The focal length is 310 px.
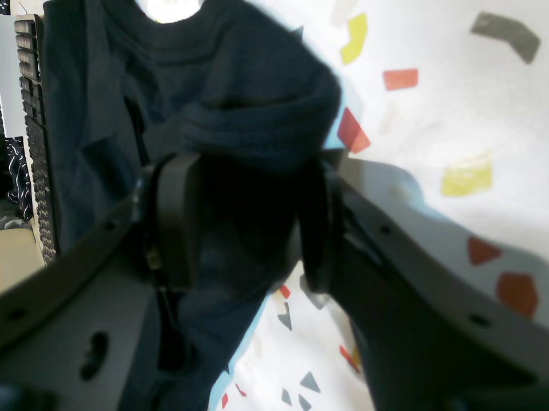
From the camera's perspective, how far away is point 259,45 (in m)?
0.100

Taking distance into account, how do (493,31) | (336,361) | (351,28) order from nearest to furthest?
1. (493,31)
2. (351,28)
3. (336,361)

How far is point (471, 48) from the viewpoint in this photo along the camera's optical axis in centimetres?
7.2

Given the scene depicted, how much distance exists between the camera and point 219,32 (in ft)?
0.353

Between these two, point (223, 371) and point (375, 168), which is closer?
point (375, 168)

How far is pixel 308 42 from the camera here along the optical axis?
0.327ft

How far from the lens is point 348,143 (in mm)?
96

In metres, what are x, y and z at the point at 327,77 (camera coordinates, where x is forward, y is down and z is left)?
(0.097, -0.039, -0.016)

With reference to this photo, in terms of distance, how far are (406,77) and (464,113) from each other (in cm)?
1.7

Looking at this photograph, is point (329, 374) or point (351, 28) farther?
point (329, 374)

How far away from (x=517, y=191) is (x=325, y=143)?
4.6 cm

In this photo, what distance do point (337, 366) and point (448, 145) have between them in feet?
0.271

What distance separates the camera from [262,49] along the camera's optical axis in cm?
10.0

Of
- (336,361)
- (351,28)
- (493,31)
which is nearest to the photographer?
(493,31)

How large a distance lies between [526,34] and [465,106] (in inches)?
0.62

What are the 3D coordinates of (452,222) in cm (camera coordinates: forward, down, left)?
(8.1, 0.4, -4.3)

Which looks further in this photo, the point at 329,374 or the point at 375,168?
the point at 329,374

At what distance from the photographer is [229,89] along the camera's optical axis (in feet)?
0.352

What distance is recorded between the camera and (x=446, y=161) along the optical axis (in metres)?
0.079

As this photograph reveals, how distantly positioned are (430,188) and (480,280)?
0.025 meters

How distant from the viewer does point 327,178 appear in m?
0.090

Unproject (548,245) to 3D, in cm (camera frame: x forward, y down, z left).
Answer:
(6.9, 0.8, -5.6)

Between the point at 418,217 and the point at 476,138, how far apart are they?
0.023 metres
